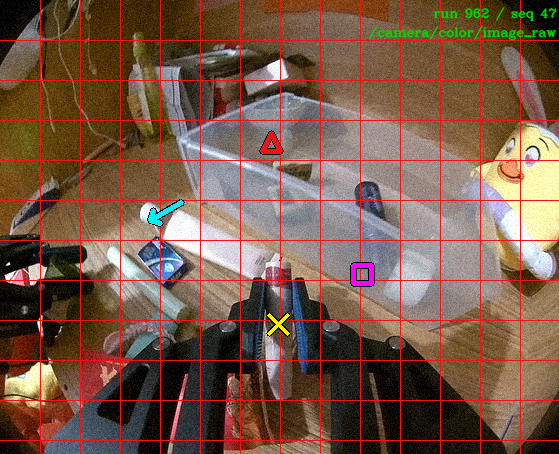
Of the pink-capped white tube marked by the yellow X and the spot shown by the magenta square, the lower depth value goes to the pink-capped white tube marked by the yellow X.
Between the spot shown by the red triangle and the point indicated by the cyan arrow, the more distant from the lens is the spot shown by the red triangle.
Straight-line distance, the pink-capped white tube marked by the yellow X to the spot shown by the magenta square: 68 mm.
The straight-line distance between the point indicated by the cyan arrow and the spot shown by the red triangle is 173 mm.
